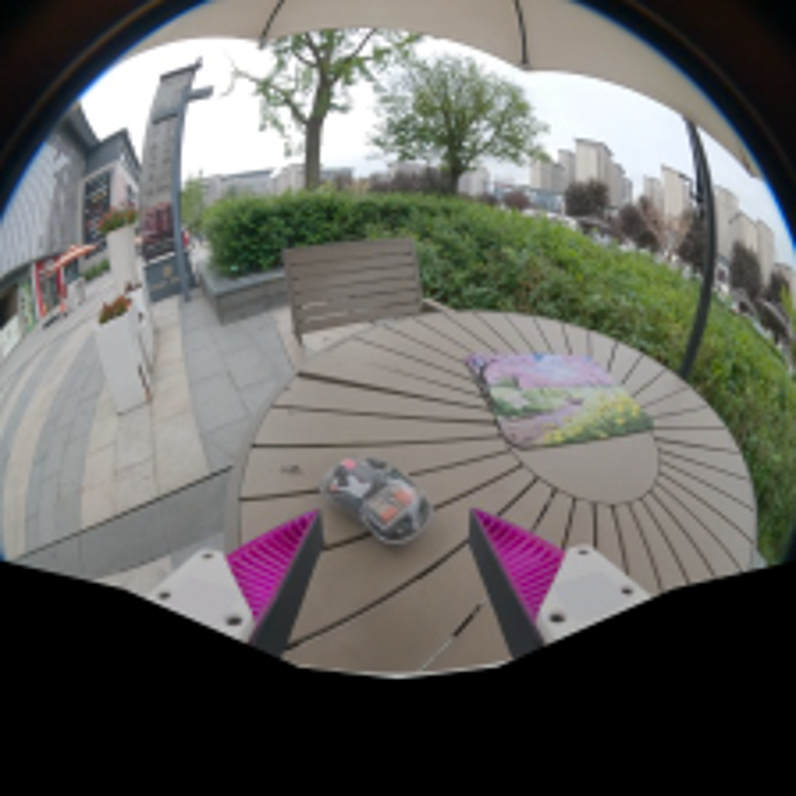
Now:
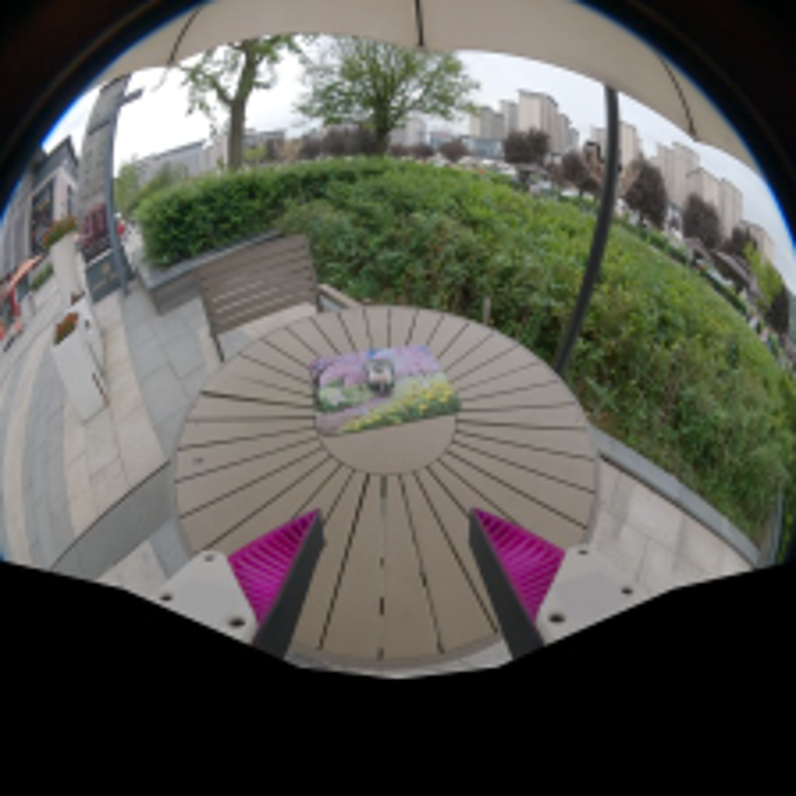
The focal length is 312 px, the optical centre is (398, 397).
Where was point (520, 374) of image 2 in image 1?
[681, 398]
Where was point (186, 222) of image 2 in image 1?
[260, 233]
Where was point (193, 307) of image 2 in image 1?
[260, 321]
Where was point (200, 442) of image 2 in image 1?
[294, 442]
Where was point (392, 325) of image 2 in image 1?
[545, 333]
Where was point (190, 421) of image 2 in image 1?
[278, 407]
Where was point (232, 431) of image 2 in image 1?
[359, 430]
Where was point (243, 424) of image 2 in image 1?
[377, 422]
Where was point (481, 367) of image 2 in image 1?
[649, 387]
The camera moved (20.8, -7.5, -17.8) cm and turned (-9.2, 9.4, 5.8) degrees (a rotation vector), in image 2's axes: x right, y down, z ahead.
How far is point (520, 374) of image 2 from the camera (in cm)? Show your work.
Same point in image 1: (681, 398)
Lens distortion: too large to triangulate
Depth ≈ 67.4 cm
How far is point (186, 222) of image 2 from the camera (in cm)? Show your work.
Same point in image 1: (260, 233)
Lens distortion: too large to triangulate
Depth ≈ 227.9 cm
